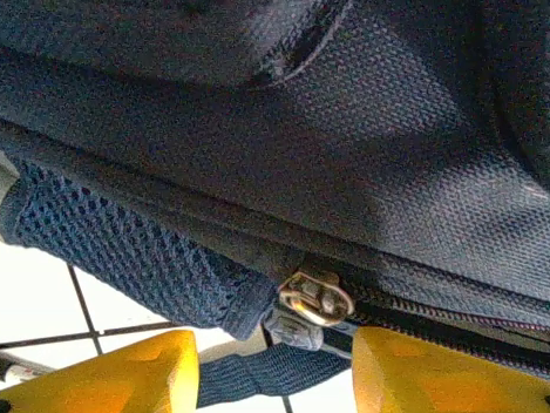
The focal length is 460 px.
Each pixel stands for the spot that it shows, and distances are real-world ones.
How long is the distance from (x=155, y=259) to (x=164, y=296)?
0.43 inches

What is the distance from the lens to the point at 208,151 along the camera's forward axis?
74mm

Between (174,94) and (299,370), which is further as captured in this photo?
(299,370)

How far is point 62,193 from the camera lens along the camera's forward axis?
0.094m

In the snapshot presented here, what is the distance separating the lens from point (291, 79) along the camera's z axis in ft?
0.226

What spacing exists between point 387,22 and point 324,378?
19.1cm

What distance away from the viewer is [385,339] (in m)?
0.085

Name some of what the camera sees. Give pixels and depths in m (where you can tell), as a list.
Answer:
- mesh side pocket [123, 249]
- metal zip slider [313, 302]: 0.085 m

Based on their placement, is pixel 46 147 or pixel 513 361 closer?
pixel 46 147

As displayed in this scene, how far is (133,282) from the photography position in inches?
4.13

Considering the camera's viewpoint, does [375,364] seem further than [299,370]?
No

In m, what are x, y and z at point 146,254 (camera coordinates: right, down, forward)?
(-0.028, 0.010, 0.099)

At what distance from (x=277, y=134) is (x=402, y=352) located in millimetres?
43

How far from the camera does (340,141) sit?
0.238 ft

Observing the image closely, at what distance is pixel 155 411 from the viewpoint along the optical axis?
6.4cm

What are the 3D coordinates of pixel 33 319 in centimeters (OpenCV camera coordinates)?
(-13.9, 6.5, 26.4)

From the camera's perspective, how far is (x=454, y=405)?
0.241 feet
